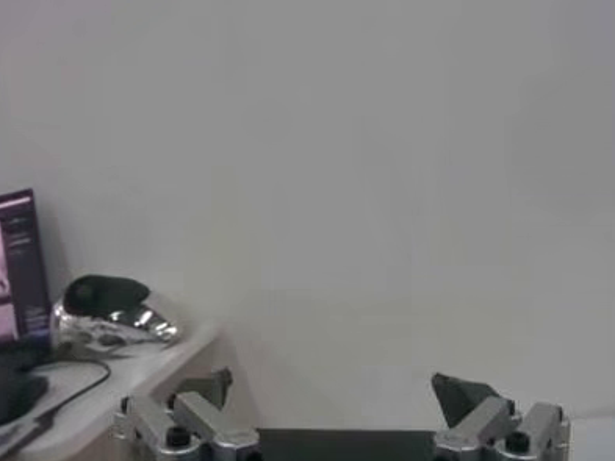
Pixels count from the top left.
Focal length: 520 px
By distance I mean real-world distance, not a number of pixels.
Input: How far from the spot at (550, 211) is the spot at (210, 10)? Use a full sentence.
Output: The Euclidean distance from the spot at (210, 10) to the spot at (550, 211) measures 53 cm.
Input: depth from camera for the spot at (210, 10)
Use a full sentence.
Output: From the lens, the spot at (210, 10) is about 73 cm away.
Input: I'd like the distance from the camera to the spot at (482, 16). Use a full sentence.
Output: In this image, the depth of the spot at (482, 16) is roughly 64 cm.
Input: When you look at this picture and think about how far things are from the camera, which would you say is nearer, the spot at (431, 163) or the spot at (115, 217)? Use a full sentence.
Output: Comparing the spot at (431, 163) with the spot at (115, 217), the nearer to the camera is the spot at (431, 163).
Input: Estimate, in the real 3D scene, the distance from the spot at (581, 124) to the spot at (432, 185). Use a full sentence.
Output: Taking depth into account, the spot at (581, 124) and the spot at (432, 185) are 19 cm apart.
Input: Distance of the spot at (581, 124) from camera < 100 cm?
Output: yes
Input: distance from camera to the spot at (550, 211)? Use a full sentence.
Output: The camera is separated from the spot at (550, 211) by 64 cm.
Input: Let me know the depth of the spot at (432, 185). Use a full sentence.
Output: The spot at (432, 185) sits 68 cm from the camera.
